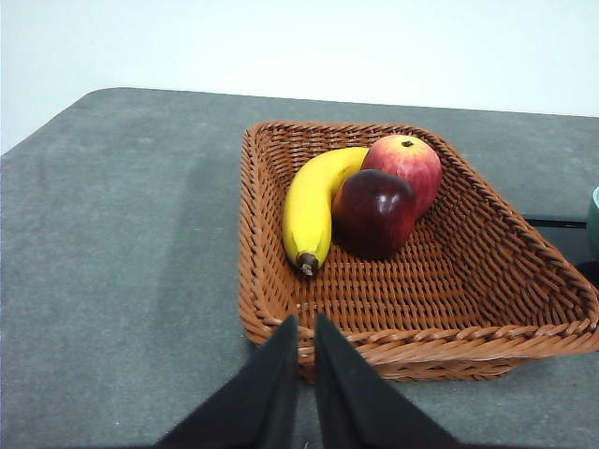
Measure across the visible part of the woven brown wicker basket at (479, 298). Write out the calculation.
True size ≈ 19.4 cm
Edges: (240, 250), (557, 250)
Size in the image = 557 − 240 = 317 px
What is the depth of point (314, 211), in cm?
31.4
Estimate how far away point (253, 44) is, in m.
0.670
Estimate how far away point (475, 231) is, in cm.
32.2
